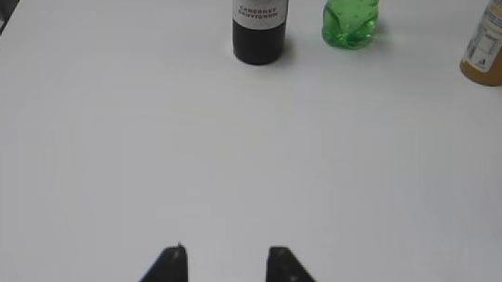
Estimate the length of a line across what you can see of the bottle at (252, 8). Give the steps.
Actual size ≈ 6.2 cm
Edges: (232, 8), (287, 8)
Size in pixels = 287 - 232 = 55 px
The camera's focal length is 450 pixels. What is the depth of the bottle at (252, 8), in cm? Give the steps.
Depth = focal length × actual size / size in pixels = 450 × 6.2 / 55 = 50.7 cm
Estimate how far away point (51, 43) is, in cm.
61.3
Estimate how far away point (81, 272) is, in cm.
39.0
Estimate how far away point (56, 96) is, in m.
0.542
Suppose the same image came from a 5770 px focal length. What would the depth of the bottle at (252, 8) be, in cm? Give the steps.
Depth = focal length × actual size / size in pixels = 5770 × 6.2 / 55 = 650.4 cm
